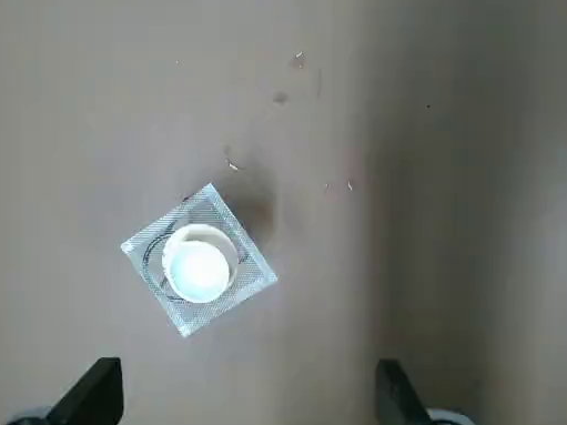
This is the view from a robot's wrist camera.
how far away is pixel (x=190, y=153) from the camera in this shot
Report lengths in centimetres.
Estimated at 57.9 centimetres.

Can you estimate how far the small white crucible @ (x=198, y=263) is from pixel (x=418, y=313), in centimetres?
I get 33.1 centimetres.

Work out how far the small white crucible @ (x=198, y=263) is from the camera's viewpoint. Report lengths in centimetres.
44.5 centimetres, roughly.

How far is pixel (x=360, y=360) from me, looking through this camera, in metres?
Its depth is about 0.614 metres.

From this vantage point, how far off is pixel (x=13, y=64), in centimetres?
56.9 centimetres.

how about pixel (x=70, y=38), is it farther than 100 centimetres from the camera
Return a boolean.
false

